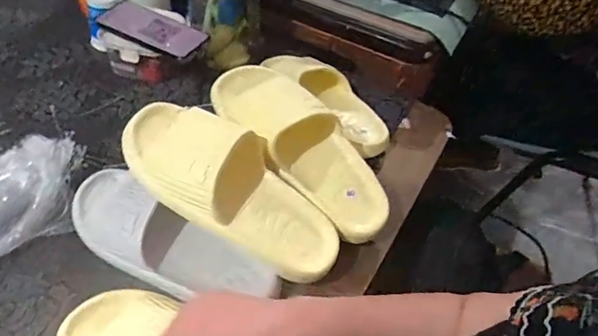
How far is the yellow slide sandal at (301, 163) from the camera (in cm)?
57.9
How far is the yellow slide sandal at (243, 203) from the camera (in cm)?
51.6
